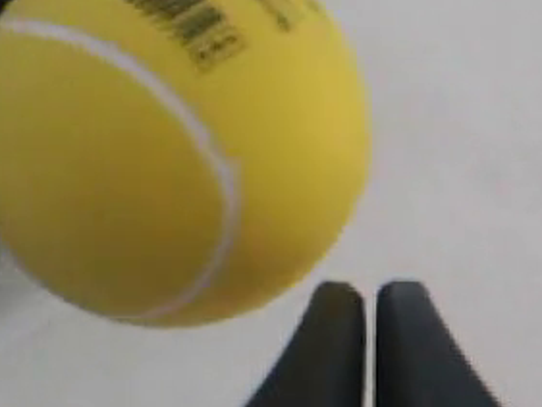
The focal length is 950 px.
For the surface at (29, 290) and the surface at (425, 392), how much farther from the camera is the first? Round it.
About 39 centimeters.

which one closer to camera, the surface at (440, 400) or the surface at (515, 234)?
The nearer one is the surface at (440, 400).

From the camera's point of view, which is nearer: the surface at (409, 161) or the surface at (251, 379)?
The surface at (251, 379) is closer to the camera.

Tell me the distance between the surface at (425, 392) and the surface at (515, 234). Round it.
It comes to 41 centimeters.

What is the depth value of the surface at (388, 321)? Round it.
Close to 11 centimeters.

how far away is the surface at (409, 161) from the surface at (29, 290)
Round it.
Around 22 centimeters, point to point.

